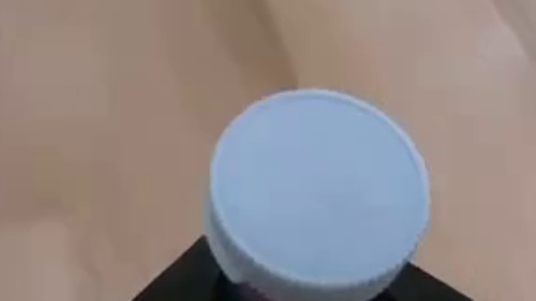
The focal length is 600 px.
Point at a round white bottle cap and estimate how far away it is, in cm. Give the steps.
Location: (319, 177)
Opposite edges: (215, 149), (414, 248)
Apparent size = sqrt((414 - 215)^2 + (248 - 149)^2) = 222 px
Physical size: about 2.7 cm
Distance = focal length * physical size / apparent size = 600 * 2.7 / 222 = 7.3 cm
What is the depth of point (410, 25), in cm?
26.6
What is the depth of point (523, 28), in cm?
27.6
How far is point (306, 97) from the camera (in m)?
0.081
